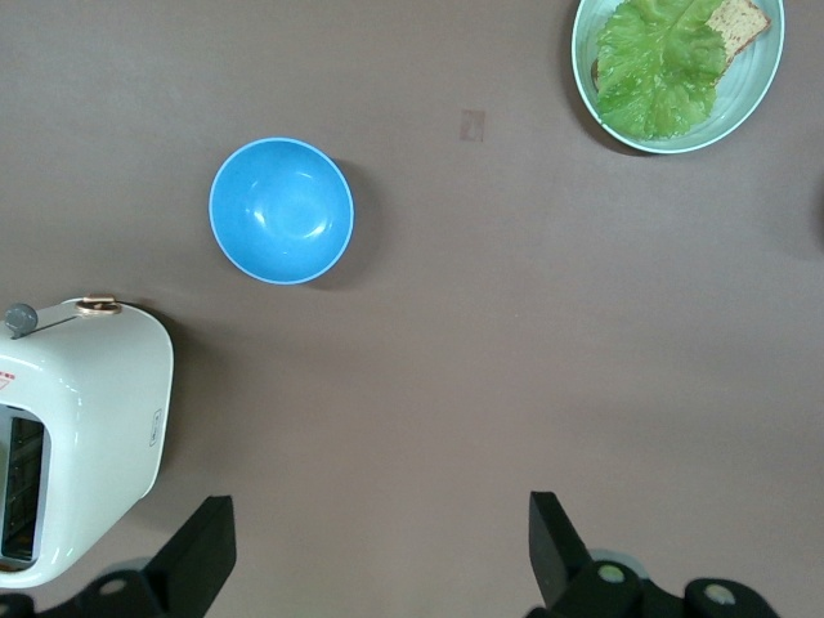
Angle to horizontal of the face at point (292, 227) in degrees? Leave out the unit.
5
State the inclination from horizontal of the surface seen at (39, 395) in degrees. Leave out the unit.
6
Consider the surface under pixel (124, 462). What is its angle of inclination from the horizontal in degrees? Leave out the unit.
88
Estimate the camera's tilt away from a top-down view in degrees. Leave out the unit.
12
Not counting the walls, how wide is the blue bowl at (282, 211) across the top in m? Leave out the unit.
0.127
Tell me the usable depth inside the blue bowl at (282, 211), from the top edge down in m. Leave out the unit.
0.045
